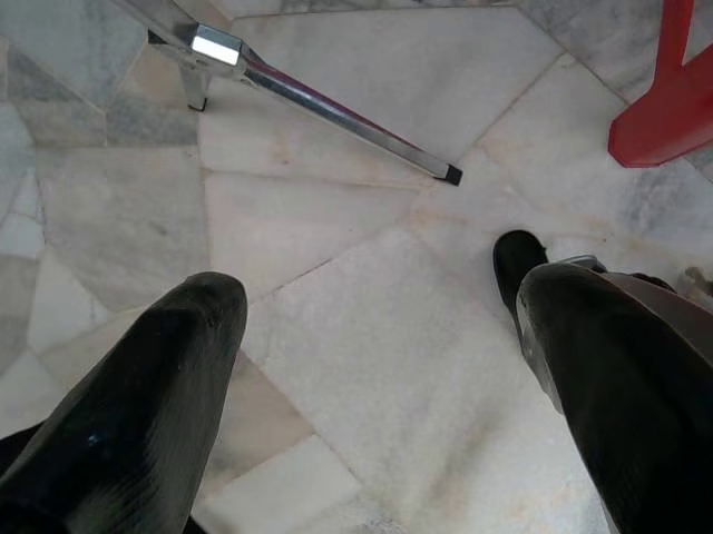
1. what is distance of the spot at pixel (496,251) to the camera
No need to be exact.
62 centimeters
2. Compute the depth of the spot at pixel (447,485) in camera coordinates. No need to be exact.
66 centimeters
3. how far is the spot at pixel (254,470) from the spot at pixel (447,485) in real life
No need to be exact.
30 centimeters
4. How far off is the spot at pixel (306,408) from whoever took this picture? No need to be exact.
69 centimeters
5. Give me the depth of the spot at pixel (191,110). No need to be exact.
69 centimeters
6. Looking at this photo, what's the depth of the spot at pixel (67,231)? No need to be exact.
76 centimeters
